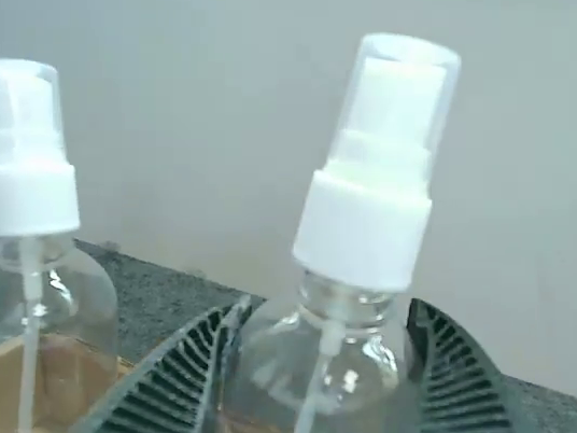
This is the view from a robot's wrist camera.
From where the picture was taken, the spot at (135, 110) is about 292 millimeters away.
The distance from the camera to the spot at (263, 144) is 272 millimeters.
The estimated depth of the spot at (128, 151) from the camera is 303 millimeters.
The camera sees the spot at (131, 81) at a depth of 286 millimeters.
